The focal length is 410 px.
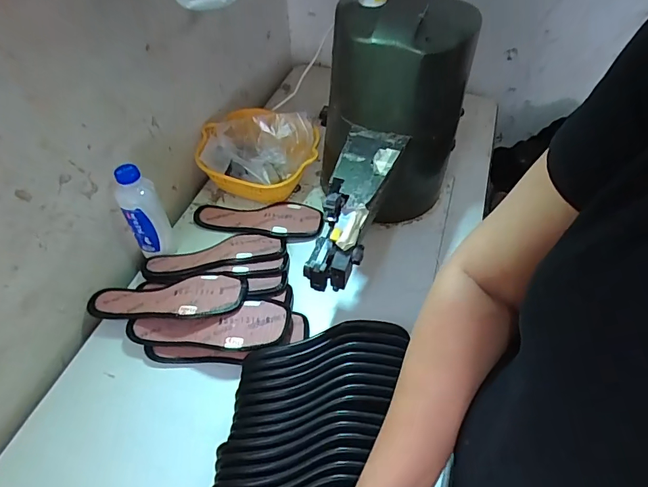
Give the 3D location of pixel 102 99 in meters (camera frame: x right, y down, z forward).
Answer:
(-0.284, -0.184, 0.531)

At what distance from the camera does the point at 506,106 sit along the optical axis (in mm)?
1007

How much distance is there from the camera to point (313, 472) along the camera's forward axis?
43.7 cm

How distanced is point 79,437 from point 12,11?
474 mm

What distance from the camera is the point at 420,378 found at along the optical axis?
353 mm

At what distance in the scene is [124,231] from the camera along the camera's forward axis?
24.69 inches

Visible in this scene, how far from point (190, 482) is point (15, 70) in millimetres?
493

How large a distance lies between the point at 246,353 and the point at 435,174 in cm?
49.1

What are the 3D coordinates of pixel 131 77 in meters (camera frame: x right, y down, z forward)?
(-0.261, -0.225, 0.560)

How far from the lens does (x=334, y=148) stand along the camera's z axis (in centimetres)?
73.7

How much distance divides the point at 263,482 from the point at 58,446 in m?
0.267

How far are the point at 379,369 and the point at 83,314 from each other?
1.396 ft

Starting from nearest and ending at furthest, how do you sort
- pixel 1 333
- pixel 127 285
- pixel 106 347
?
pixel 1 333 < pixel 106 347 < pixel 127 285

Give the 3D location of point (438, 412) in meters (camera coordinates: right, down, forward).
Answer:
(0.096, 0.142, 0.347)

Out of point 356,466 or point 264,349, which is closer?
point 356,466

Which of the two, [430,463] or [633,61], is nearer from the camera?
[633,61]

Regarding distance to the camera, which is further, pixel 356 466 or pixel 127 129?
pixel 127 129

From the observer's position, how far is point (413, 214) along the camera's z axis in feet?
2.843

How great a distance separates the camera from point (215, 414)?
540 mm

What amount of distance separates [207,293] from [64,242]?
191 millimetres

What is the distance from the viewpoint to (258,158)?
0.765 meters

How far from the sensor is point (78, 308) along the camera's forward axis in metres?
0.586

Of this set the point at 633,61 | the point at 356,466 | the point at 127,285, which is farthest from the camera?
the point at 127,285
